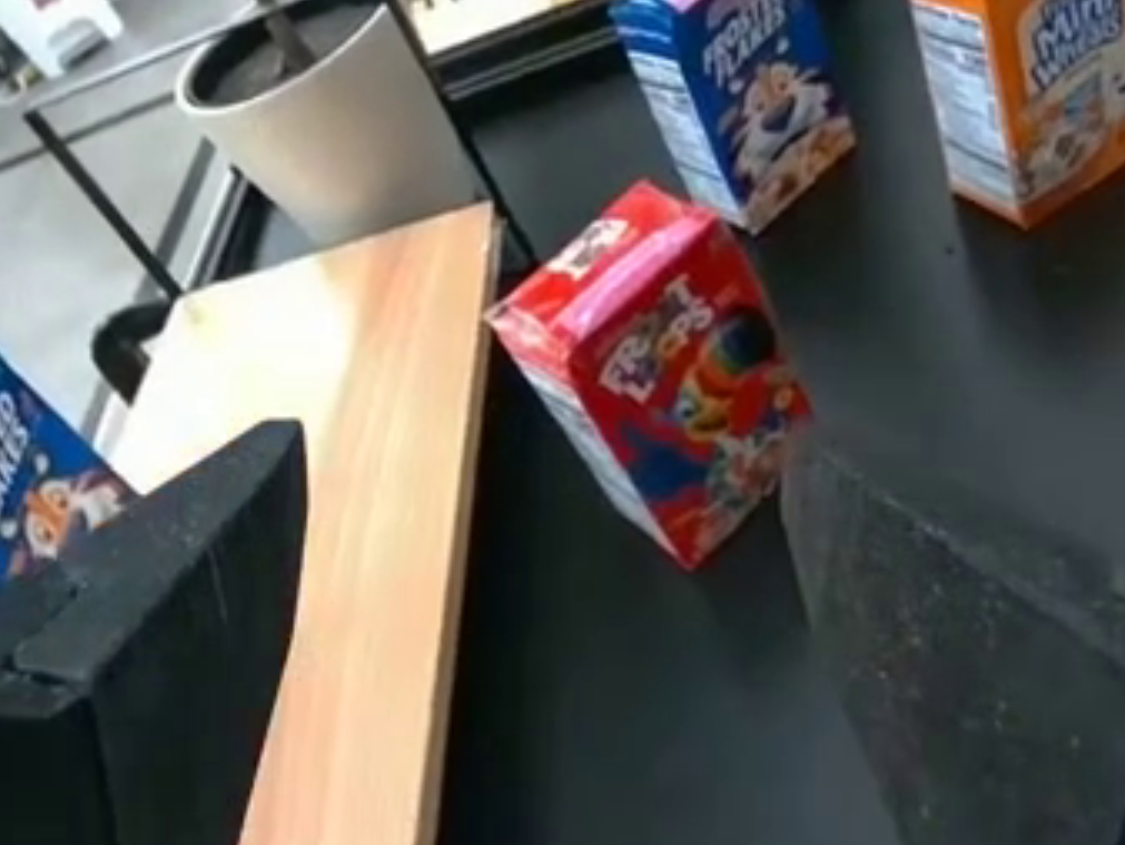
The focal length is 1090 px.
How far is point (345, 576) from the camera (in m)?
0.41
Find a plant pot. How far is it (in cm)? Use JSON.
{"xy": [342, 138], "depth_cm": 53.6}
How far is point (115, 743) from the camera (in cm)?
6.1
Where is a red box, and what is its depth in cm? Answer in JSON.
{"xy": [635, 322], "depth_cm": 33.6}
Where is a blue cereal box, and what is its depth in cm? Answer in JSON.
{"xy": [719, 18], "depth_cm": 44.5}
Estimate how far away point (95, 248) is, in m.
2.82
